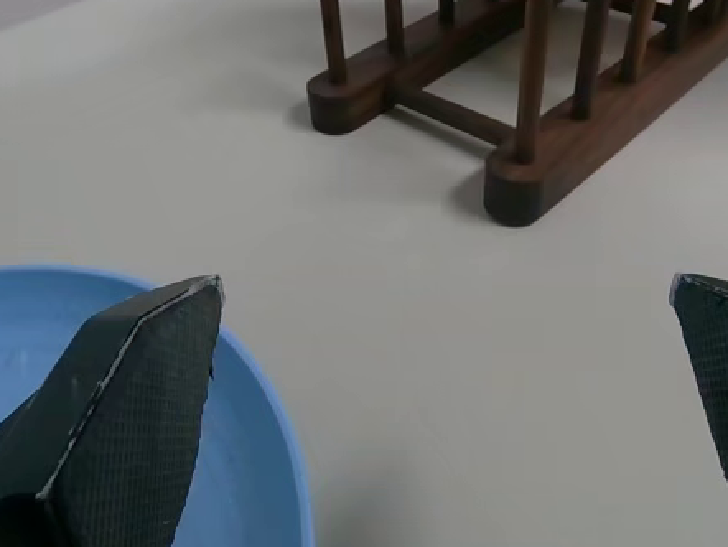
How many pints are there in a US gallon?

Eight pints

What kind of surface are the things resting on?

A plain, pale whitish-grey surface

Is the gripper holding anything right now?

No, its jaws are wide open with nothing held between them.

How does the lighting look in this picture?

The lighting is soft and rather dim, with faint, blurry shadows.

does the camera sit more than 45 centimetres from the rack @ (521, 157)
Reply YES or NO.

NO.

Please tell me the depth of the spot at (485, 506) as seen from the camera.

15.6 centimetres.

